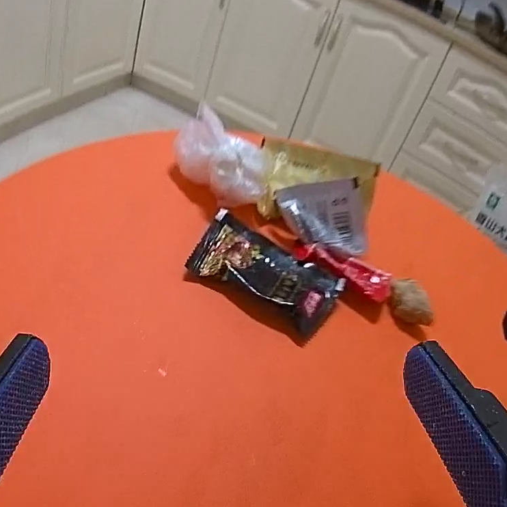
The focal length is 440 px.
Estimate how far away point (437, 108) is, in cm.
141.4
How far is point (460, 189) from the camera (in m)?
1.493
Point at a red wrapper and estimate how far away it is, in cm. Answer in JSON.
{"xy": [350, 268], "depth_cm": 33.2}
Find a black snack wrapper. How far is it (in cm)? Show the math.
Pixel: (264, 275)
Endpoints: (201, 238), (331, 314)
Size in the image = sqrt((331 - 201)^2 + (314 - 238)^2) = 151 px
Actual size ≈ 10.9 cm
Distance from the camera = focal length * actual size / size in the image = 440 * 10.9 / 151 = 31.8 cm
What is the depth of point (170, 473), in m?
0.199
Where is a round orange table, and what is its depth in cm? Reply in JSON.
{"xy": [99, 426], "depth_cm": 20.9}
